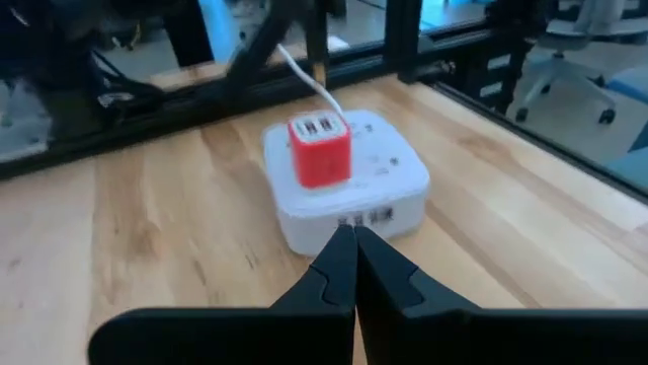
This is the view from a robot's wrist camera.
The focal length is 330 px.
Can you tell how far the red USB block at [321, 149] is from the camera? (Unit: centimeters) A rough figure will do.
18

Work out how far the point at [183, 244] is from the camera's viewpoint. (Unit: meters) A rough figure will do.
0.23

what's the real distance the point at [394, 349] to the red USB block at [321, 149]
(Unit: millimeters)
130

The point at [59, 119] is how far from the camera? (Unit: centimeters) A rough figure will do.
29

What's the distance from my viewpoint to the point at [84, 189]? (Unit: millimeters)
275

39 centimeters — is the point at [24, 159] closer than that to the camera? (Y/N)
Y.

